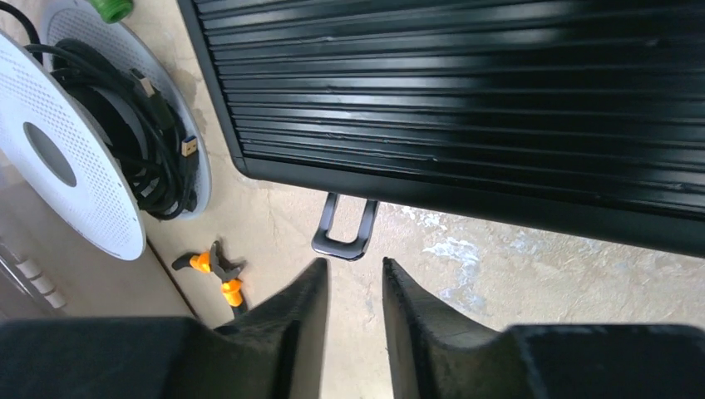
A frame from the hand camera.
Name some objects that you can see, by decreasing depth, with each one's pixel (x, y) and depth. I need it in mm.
- orange and black pliers: [213, 260]; 354 mm
- black USB cable: [162, 182]; 284 mm
- black ribbed plastic box: [584, 118]; 81 mm

